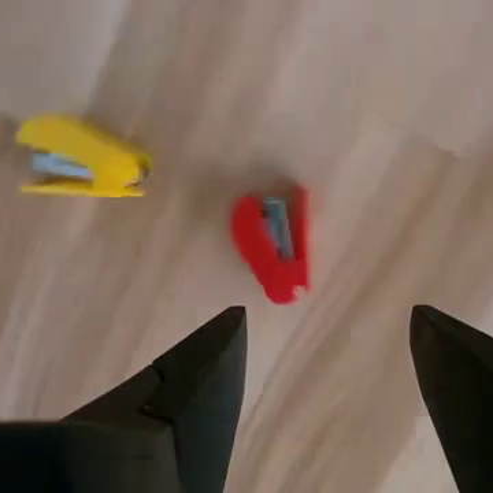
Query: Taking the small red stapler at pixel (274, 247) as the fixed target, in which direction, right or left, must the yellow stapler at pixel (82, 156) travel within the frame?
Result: right
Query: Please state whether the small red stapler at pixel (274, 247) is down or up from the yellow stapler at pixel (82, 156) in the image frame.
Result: down
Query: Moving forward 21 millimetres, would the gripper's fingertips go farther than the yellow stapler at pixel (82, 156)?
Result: No
